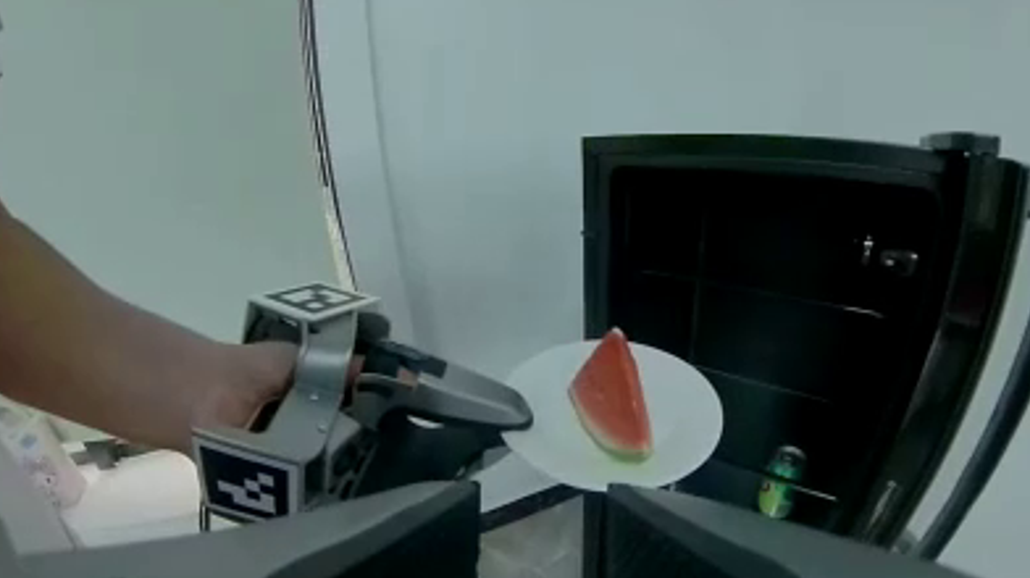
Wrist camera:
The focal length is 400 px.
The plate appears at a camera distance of 24 centimeters.
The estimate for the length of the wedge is 7 centimeters.
